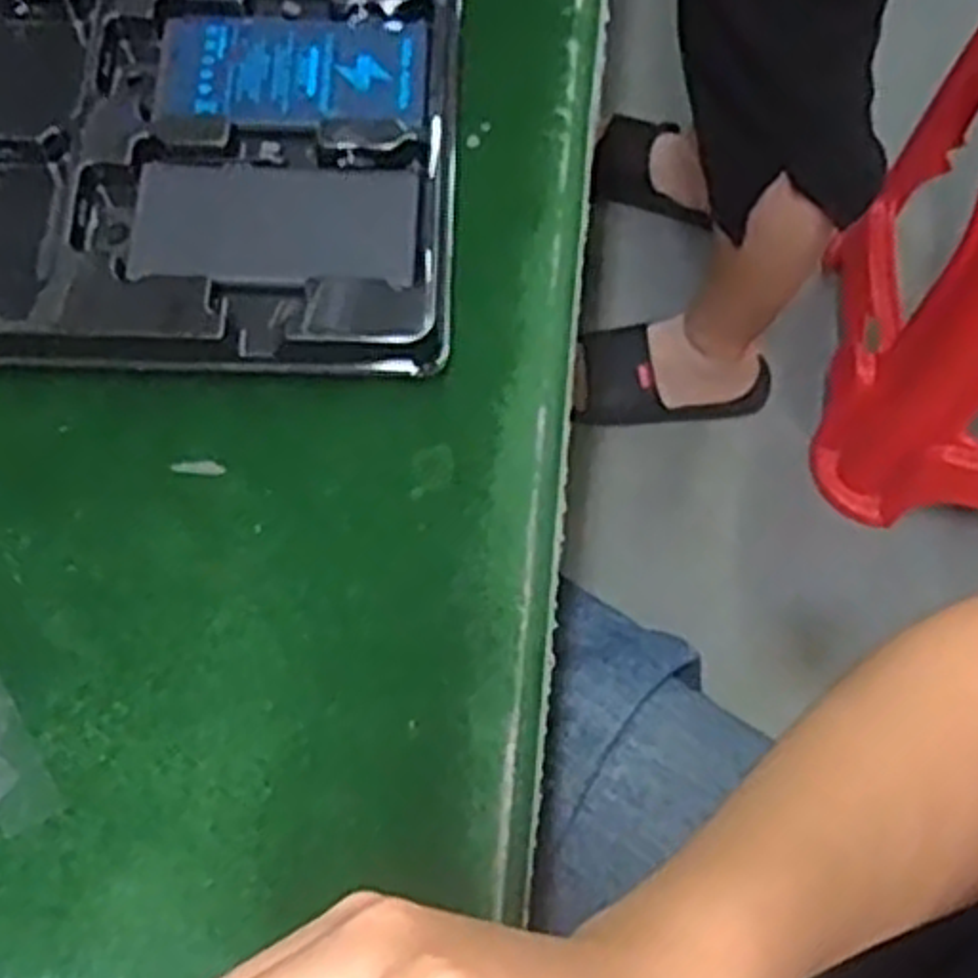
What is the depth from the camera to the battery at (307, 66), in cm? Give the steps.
Opposite edges: (160, 68), (424, 80)
Real size parallel to the image plane: about 8.7 cm
Apparent size = sqrt((424 - 160)^2 + (80 - 68)^2) = 264 px
Focal length: about 1150 px
Distance = focal length * real size / apparent size = 1150 * 8.7 / 264 = 37.9 cm
